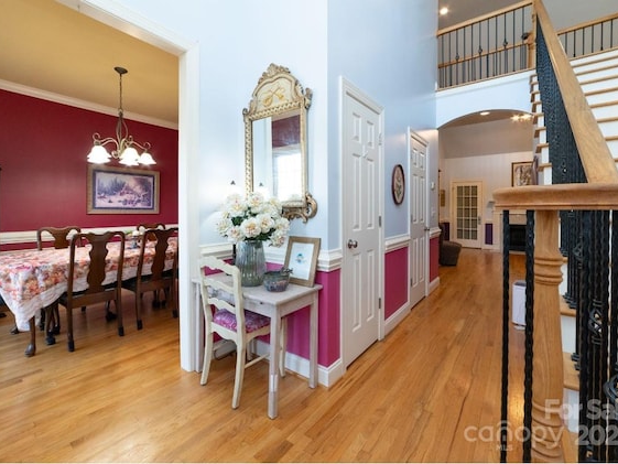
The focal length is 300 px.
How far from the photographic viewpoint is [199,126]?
7.18ft

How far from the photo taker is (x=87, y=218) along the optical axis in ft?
14.5

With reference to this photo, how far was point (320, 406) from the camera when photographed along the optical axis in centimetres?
186

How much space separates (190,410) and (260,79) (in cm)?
238

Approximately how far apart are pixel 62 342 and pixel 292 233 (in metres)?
2.38

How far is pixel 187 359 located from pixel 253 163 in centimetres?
163

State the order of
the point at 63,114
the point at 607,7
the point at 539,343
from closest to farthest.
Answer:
the point at 539,343, the point at 63,114, the point at 607,7

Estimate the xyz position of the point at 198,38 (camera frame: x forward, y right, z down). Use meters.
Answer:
(2.18, -0.82, -1.44)

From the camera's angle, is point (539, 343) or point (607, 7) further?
point (607, 7)

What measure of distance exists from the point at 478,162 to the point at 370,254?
8.10 meters

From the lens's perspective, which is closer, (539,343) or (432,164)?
(539,343)

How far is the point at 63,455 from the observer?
145 cm

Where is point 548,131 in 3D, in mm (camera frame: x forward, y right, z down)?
(2022, 1620, -680)

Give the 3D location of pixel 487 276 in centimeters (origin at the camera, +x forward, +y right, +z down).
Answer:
(540, 324, 80)

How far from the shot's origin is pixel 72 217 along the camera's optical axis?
426 centimetres

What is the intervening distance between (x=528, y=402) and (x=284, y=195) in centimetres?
180

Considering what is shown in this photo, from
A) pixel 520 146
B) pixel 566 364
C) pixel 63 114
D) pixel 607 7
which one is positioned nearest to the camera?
pixel 566 364

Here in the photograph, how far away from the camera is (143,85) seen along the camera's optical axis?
3858 mm

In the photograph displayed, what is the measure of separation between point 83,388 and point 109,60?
3.26 m

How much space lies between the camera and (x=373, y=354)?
254 cm

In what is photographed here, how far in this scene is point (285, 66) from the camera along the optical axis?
2.22m

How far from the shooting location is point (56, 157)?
4.06 m

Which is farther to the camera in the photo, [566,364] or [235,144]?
[235,144]
